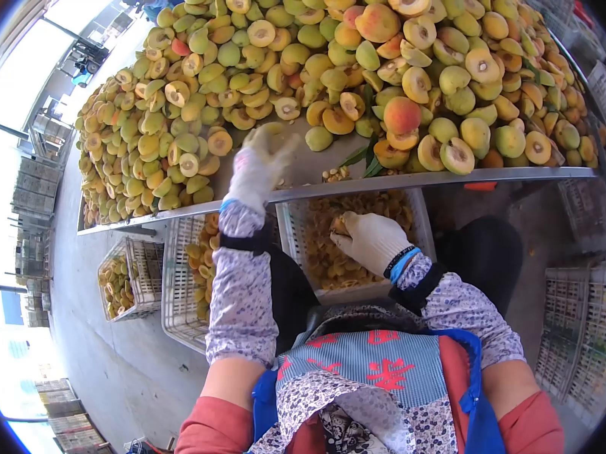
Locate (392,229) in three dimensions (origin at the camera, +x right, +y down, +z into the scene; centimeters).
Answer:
(13.6, 0.4, 33.9)

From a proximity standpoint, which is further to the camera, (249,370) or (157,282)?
(157,282)

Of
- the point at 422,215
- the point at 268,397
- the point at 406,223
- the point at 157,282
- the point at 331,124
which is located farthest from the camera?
the point at 157,282

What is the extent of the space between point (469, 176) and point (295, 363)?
371 mm

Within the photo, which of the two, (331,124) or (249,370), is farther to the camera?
(331,124)

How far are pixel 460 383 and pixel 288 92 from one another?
597 mm

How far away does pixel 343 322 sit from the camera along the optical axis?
14.77 inches

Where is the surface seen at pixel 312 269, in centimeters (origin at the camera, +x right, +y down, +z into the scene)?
(2.6, 12.4, 67.0)

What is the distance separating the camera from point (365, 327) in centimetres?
36.3

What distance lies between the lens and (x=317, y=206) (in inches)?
31.22

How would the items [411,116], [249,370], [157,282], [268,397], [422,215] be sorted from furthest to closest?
1. [157,282]
2. [422,215]
3. [411,116]
4. [249,370]
5. [268,397]

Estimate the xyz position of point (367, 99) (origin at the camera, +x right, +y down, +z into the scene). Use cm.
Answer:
(11.9, -23.8, 37.7)

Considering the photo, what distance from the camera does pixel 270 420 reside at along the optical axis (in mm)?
165

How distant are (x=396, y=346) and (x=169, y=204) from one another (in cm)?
53.8

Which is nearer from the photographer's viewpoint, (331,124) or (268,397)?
(268,397)

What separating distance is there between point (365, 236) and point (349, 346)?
158 millimetres

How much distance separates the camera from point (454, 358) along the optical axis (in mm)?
182

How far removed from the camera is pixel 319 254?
0.70m

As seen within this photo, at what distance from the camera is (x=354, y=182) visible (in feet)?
1.24

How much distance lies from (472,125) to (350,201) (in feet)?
1.45

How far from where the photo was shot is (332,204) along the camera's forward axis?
0.73m

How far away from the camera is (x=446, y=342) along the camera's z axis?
0.22m

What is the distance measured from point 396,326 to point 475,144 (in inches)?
13.01
